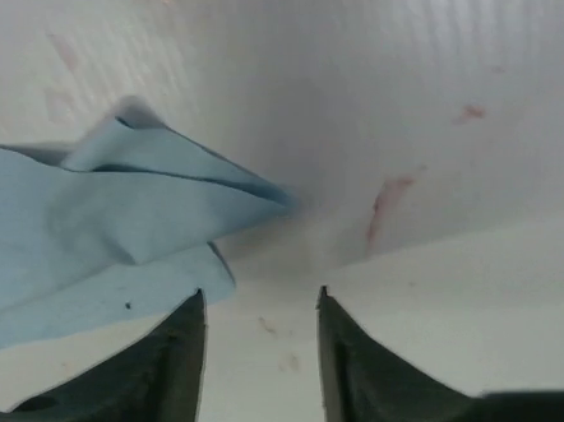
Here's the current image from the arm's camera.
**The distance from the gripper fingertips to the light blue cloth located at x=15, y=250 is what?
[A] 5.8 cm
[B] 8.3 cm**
B

